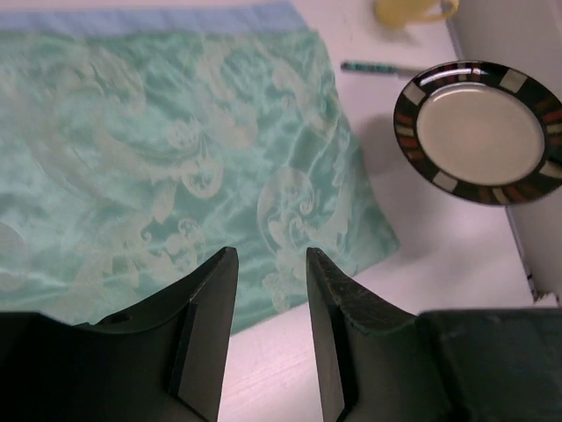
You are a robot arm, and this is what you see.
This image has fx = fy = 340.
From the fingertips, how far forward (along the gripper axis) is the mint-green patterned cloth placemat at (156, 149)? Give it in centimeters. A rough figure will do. 22 cm.
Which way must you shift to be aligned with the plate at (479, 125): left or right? Right.
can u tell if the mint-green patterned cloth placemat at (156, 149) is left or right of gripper Left.
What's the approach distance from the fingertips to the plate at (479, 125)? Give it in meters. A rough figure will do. 0.30 m.
